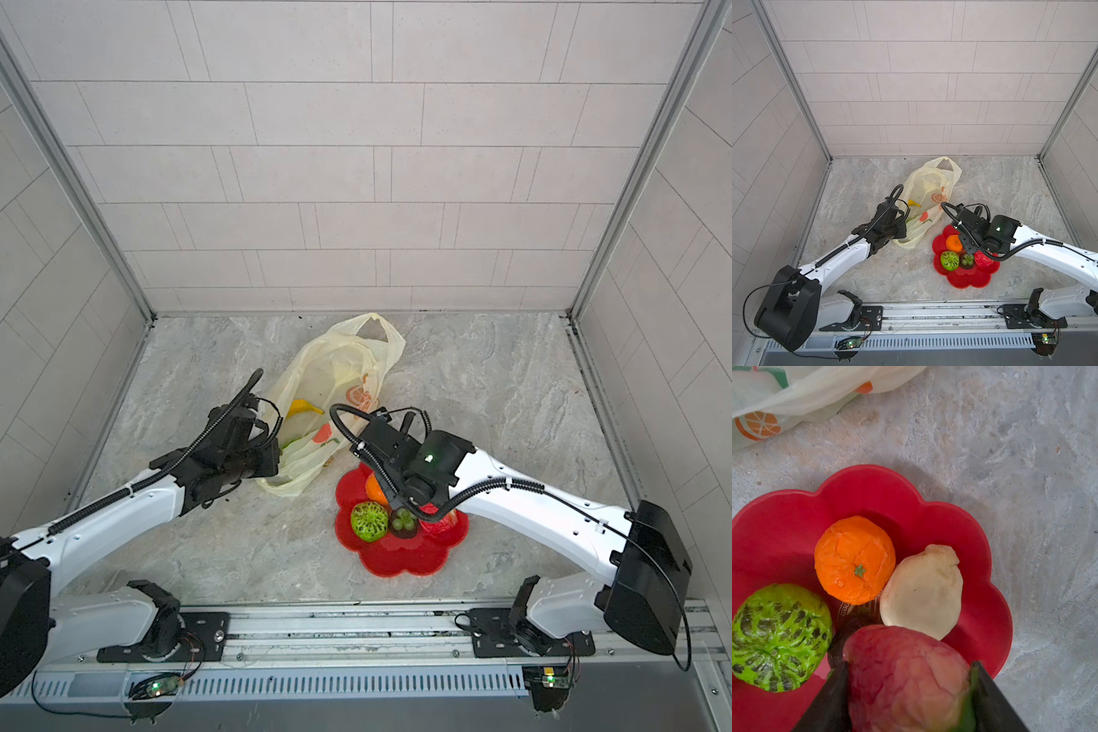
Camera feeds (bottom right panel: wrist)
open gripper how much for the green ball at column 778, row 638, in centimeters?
6.6 cm
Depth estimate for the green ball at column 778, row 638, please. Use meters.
0.154 m
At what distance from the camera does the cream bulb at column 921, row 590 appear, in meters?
0.175 m
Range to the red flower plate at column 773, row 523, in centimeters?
18.2 cm
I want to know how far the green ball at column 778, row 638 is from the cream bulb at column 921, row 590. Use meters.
0.104 m
